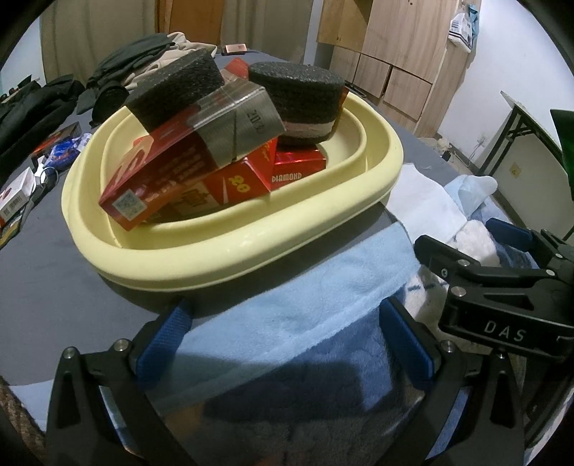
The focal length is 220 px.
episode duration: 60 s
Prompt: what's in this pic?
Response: A black gripper with blue pads is open over rumpled blue fabric, next to a pale yellow basin full of red boxes and dark objects, with wooden cabinets and curtains behind.

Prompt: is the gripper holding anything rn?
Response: It doesn't appear to be gripping anything; the jaws are open above the fabric.

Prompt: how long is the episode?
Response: 60 s

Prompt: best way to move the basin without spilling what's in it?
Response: Keep it level and support it from both sides, since the boxes and dark items are piled up to the rim.

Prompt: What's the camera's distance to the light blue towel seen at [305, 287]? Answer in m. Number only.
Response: 0.108

